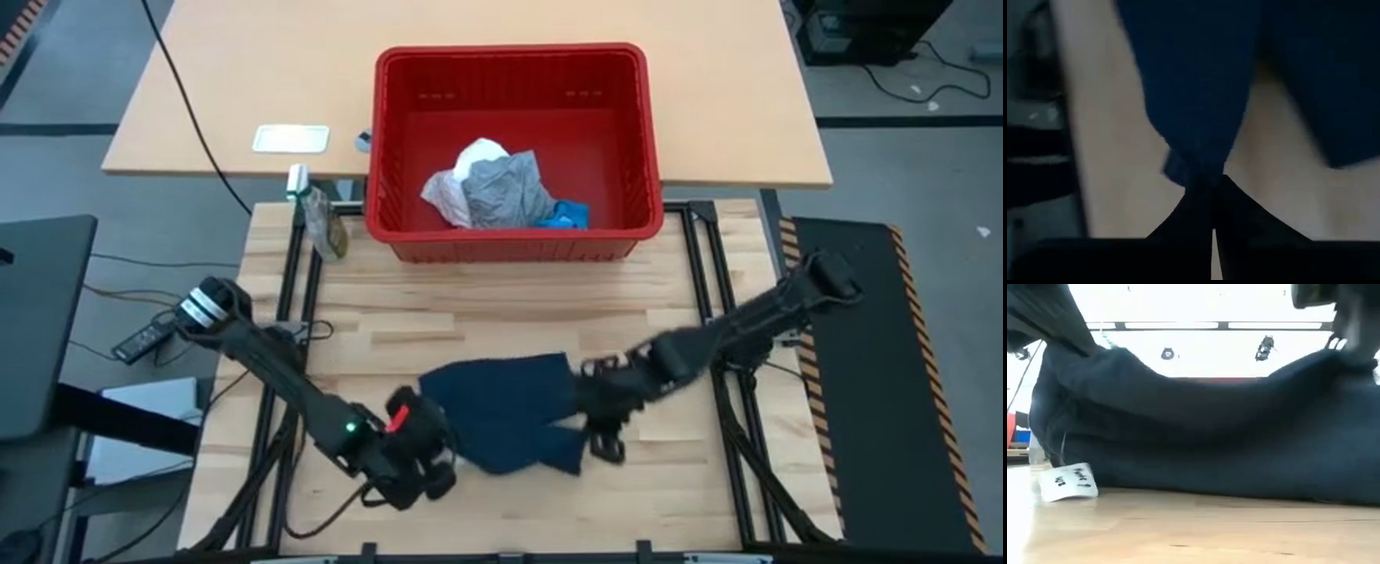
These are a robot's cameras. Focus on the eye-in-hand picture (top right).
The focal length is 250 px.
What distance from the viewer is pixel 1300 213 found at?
0.660 feet

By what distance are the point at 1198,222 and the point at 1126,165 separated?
0.21 metres

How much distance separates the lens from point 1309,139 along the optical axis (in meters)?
0.20

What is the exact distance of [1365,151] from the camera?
182mm

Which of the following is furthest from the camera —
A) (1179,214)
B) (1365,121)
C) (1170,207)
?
(1170,207)

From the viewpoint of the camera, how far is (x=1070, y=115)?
0.30 metres

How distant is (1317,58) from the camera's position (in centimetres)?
19.2

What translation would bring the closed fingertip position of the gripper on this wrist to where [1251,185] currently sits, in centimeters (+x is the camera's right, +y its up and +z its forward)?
(4.1, -1.9, 10.6)

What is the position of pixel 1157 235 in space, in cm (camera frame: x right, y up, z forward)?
(-0.9, -2.3, 6.0)

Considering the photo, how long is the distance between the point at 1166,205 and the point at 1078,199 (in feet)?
0.39

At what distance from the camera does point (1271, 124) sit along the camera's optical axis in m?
0.21

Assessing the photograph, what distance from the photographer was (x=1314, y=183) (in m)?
0.20

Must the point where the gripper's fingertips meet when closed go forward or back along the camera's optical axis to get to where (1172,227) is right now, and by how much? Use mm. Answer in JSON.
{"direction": "back", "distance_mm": 46}

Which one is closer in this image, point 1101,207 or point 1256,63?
point 1256,63

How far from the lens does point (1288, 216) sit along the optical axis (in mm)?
205

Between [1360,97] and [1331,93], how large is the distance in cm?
1.9

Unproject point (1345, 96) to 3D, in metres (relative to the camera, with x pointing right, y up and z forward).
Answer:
(0.111, 0.031, 0.186)

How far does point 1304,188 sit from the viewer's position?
0.654 feet

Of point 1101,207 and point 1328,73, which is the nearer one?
point 1328,73

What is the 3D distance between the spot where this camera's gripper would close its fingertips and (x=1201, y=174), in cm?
0.8

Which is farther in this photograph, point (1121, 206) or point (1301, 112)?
point (1121, 206)

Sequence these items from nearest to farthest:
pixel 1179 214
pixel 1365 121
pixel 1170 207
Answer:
pixel 1179 214
pixel 1365 121
pixel 1170 207

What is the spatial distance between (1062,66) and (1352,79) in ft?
0.98

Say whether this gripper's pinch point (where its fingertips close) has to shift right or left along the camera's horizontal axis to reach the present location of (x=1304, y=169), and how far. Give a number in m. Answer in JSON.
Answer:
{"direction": "right", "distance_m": 0.079}

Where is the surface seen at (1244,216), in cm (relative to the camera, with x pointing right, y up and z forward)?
(1.4, -2.1, 7.0)

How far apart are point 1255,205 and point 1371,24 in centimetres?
17.8

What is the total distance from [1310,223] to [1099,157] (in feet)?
0.72
